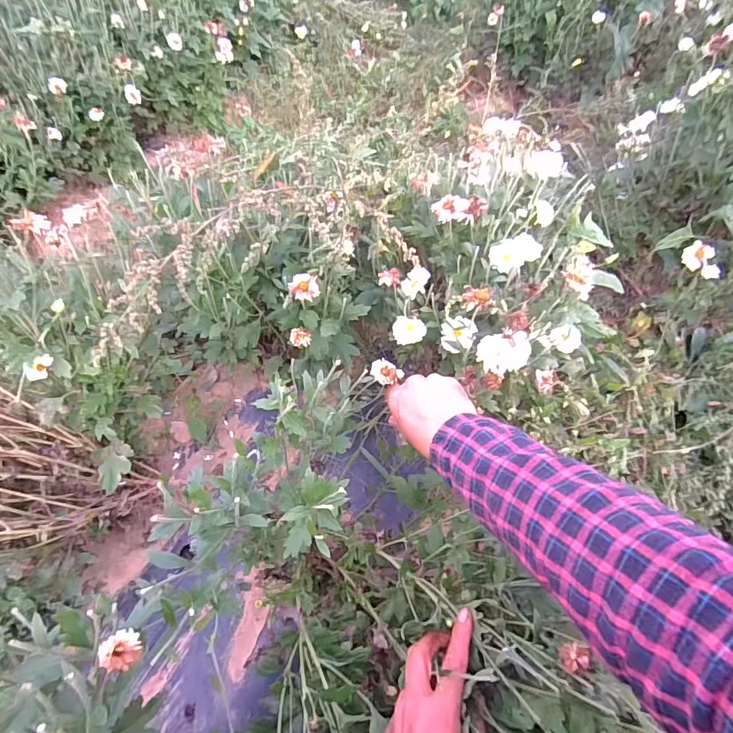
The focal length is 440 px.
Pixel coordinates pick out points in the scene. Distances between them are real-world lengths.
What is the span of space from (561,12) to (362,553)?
1552mm

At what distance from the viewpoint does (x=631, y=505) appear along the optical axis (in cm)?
26.0

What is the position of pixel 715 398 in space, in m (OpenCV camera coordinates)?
(0.606, 0.055, 0.765)

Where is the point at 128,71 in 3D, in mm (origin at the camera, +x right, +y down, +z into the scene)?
(-529, -657, 983)

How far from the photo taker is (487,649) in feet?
1.232

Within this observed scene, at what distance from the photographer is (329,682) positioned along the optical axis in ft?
1.321

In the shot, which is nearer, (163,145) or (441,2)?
(163,145)

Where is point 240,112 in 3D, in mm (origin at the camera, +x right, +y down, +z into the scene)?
(-414, -830, 1442)

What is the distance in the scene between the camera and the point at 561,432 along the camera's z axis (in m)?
0.601

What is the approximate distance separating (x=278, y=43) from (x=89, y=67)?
35.02 inches

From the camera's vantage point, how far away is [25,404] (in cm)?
57.8

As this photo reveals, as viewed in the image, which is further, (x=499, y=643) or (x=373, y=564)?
(x=373, y=564)

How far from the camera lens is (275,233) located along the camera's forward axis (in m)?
0.553

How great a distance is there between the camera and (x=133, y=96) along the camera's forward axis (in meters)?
0.974

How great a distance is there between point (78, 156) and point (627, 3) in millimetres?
1415

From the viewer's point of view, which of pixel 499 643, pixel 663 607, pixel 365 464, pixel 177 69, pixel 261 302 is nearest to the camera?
pixel 663 607

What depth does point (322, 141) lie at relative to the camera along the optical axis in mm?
645

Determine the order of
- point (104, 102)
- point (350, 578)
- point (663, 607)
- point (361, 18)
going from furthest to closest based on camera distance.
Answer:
1. point (361, 18)
2. point (104, 102)
3. point (350, 578)
4. point (663, 607)

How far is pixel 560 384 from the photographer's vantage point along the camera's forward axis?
61.1 cm

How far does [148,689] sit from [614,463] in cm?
66.7

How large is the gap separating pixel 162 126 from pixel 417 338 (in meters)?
1.244

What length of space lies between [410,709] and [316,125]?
1591 mm
